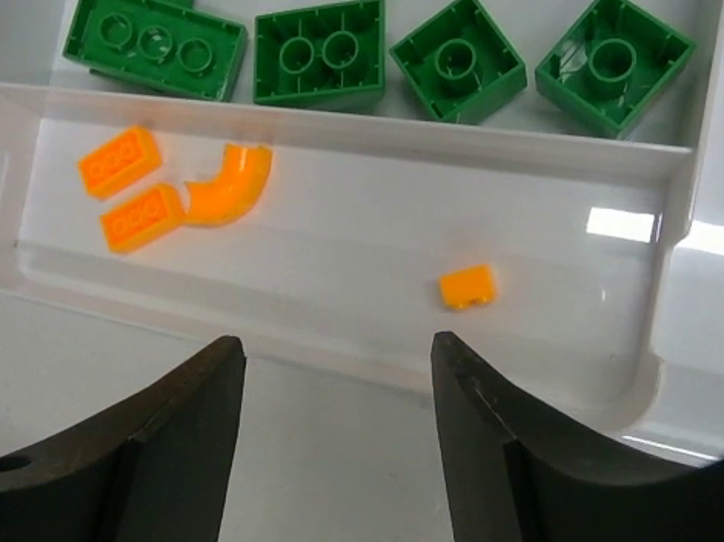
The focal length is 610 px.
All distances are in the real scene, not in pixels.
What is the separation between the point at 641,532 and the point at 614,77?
0.547ft

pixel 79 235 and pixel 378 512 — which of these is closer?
pixel 378 512

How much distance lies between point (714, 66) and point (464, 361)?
107 mm

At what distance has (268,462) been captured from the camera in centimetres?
22.9

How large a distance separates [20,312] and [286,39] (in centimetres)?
16.9

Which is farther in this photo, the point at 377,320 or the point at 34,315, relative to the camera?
the point at 34,315

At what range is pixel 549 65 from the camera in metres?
0.182

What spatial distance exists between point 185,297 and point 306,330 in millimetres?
54

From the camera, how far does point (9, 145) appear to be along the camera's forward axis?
0.257 metres

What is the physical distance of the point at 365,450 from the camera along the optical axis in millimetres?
218

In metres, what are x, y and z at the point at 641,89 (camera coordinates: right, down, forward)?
(0.082, -0.053, 0.177)

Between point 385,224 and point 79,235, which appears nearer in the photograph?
point 385,224

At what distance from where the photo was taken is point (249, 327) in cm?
23.2

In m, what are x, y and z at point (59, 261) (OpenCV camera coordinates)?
(-0.131, -0.004, 0.261)

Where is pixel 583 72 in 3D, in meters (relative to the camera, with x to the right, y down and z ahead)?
(0.067, -0.060, 0.184)

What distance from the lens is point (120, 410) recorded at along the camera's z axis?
3.77 inches

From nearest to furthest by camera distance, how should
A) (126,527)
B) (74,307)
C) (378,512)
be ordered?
(126,527)
(378,512)
(74,307)

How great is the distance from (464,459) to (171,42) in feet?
0.639

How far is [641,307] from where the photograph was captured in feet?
0.624

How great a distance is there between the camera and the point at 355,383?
0.221 meters

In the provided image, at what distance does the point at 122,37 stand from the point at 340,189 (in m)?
0.104

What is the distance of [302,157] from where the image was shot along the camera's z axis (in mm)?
229

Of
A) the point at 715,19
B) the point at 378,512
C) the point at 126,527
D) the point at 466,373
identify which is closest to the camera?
the point at 126,527
